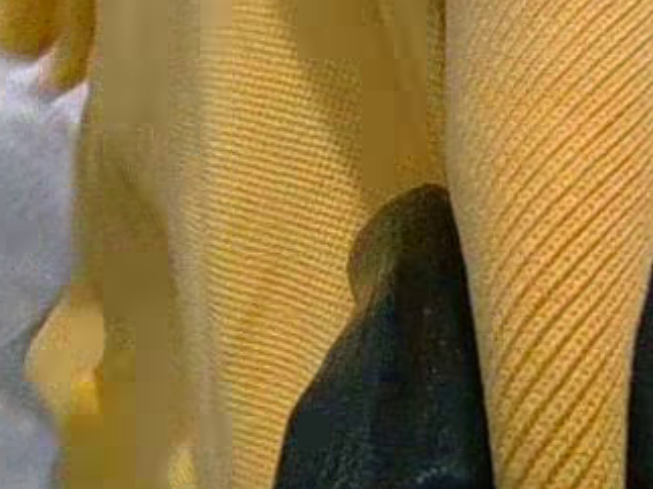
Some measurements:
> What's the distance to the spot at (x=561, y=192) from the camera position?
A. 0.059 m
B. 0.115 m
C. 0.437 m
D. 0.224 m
A
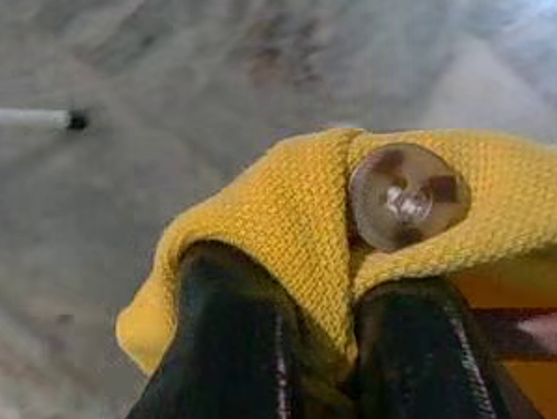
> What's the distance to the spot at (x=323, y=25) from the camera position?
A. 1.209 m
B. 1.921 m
A
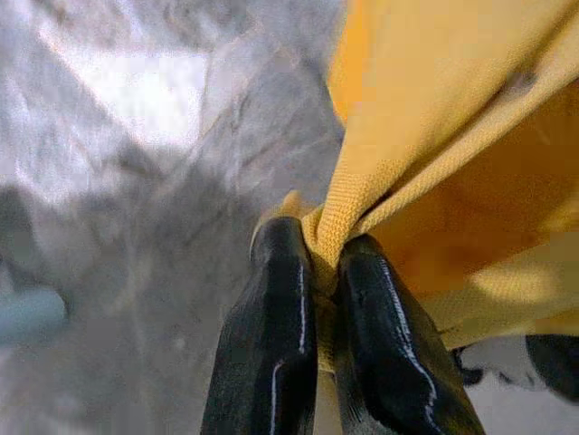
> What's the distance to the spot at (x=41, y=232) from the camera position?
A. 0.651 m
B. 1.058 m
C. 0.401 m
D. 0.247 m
A
